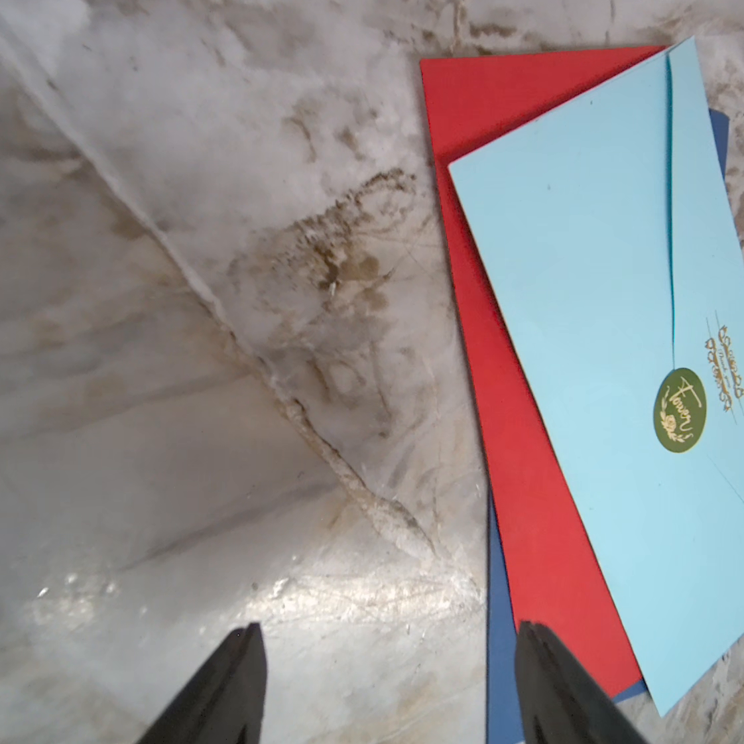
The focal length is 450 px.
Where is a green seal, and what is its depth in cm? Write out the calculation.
Position in the image: (680, 411)
Edge pixels: (679, 368), (679, 452)
Apparent size = 452 - 368 = 84 px
True size ~ 3.2 cm
Depth = focal length * true size / apparent size = 450 * 3.2 / 84 = 17.1 cm
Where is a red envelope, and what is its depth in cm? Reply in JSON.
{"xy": [485, 93], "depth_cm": 13.8}
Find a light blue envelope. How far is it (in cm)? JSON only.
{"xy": [595, 207], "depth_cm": 15.8}
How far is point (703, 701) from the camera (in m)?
0.204
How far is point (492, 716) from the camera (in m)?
0.159
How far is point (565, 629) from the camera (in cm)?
16.9
